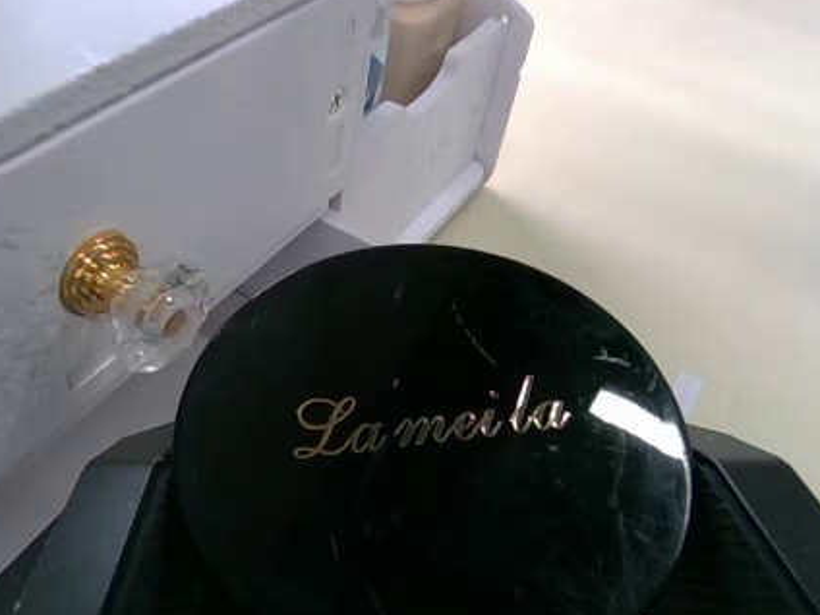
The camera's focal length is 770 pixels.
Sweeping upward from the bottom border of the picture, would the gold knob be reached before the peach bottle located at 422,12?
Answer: yes
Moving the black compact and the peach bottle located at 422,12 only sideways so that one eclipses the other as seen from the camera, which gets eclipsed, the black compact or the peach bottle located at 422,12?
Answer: the peach bottle
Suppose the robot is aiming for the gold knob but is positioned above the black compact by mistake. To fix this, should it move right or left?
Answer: left
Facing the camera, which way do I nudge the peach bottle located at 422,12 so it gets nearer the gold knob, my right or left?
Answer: right
